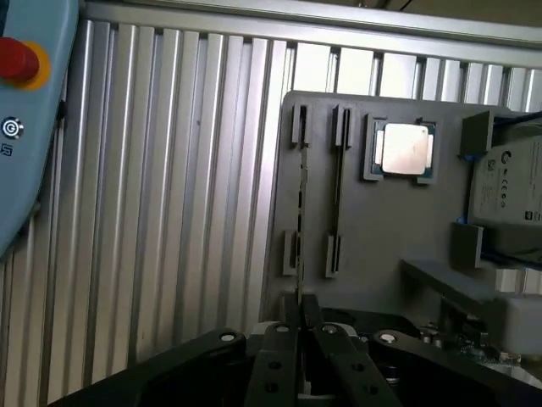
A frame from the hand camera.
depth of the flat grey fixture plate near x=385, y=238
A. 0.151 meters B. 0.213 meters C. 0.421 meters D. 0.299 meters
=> D
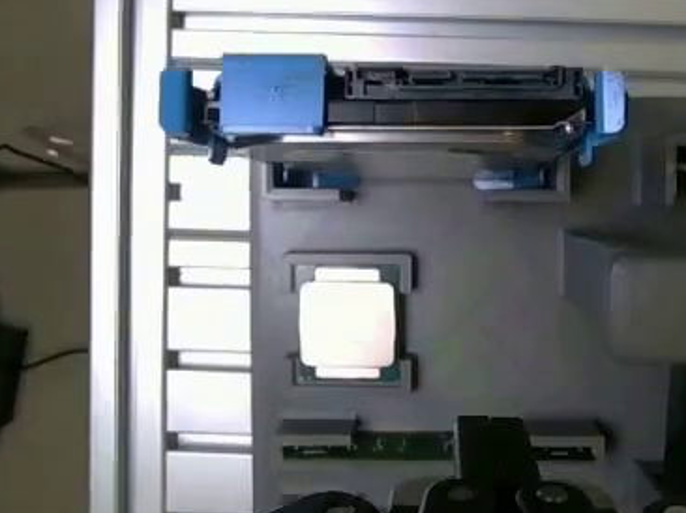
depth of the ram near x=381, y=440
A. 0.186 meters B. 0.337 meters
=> B
